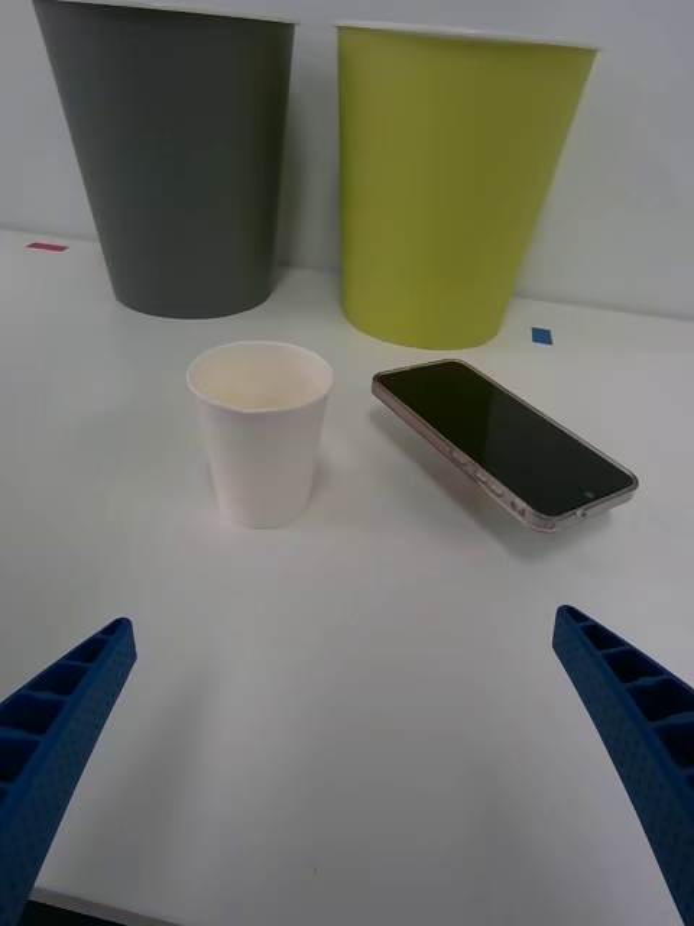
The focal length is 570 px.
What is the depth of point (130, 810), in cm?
19.4
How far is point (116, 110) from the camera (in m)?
0.415
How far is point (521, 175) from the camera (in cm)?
42.8
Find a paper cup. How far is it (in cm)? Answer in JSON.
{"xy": [260, 430], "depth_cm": 26.0}
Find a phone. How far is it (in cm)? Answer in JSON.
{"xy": [500, 439], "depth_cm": 33.2}
